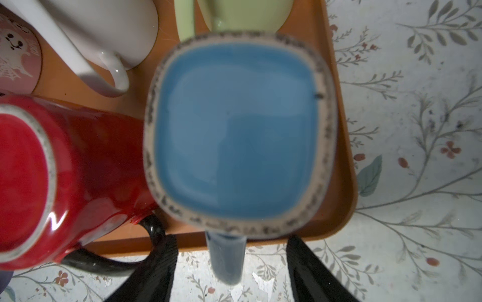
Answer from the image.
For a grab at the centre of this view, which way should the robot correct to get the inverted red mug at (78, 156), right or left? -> Left.
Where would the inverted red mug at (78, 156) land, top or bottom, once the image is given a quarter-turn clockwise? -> Top.
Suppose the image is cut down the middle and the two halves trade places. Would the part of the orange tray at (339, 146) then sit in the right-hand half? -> No.
